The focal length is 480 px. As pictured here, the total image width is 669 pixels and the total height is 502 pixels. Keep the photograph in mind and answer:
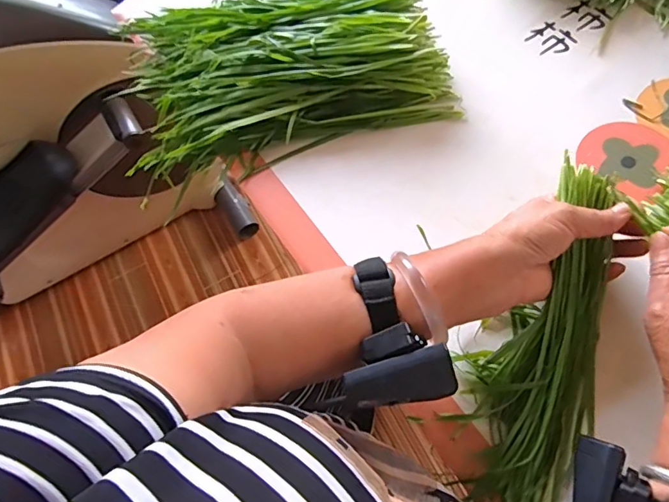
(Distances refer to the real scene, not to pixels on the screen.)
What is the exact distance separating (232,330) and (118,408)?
8.9 centimetres

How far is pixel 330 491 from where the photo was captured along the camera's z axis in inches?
8.89

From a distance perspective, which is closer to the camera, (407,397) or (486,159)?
(407,397)

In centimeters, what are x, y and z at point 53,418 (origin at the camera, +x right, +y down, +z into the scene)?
(-10.9, 6.5, 20.4)

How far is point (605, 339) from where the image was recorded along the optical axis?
0.364m

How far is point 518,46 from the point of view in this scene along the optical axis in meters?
0.513

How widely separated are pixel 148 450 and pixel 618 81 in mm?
530

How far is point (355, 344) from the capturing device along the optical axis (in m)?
0.316

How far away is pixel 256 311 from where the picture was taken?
30.9 cm

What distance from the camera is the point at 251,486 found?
21.1 cm

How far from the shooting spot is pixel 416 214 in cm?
45.2

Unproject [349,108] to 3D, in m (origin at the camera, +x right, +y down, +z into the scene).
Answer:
(0.017, -0.146, 0.493)

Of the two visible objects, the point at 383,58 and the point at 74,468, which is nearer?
the point at 74,468

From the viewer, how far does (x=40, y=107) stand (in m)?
0.889

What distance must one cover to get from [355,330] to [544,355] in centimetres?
14.7

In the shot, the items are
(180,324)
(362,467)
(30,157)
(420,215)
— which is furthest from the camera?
(30,157)

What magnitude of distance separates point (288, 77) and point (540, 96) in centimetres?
26.2

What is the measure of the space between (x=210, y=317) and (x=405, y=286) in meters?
0.125

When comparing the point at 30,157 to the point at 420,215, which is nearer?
the point at 420,215

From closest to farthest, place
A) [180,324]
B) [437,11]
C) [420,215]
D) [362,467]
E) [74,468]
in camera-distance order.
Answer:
[74,468] → [362,467] → [180,324] → [420,215] → [437,11]

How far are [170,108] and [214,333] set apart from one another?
0.342m

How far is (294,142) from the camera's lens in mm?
493

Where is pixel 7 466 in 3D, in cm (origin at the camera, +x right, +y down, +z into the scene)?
(-11.1, 7.3, 17.9)
